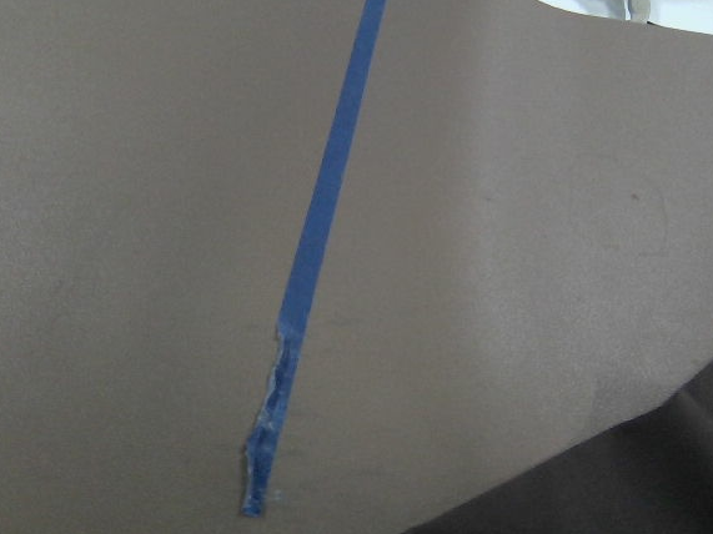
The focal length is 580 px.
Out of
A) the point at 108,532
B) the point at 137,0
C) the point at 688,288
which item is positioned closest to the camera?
the point at 108,532

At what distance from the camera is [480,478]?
0.172 m

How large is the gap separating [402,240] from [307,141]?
0.062m

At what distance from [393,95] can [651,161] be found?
4.50 inches

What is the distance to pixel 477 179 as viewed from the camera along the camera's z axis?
0.774 feet

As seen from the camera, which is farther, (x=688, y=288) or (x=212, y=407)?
(x=688, y=288)

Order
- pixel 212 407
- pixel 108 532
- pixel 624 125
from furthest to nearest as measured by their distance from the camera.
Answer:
pixel 624 125 → pixel 212 407 → pixel 108 532

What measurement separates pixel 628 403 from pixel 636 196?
9.1cm

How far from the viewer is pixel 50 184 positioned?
227 mm

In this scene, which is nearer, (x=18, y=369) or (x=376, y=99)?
(x=18, y=369)

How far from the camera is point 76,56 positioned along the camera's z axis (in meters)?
0.267

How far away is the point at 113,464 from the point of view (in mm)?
171

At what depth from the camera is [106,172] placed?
231 millimetres

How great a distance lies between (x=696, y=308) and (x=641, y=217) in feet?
0.138

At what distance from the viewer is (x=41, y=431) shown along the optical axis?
0.576 feet

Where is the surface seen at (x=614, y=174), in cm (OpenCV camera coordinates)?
(10.8, -3.9, 24.1)

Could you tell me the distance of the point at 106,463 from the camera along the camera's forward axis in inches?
6.73

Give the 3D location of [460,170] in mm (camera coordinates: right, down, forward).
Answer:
(42, -40, 238)

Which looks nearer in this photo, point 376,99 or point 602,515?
point 602,515

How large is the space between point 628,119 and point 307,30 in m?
0.155

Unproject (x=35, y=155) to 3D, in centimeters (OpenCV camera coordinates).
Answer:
(-12.7, -4.4, 23.5)

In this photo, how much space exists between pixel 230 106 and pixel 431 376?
14.6 centimetres

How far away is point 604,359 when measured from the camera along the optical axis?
0.638ft
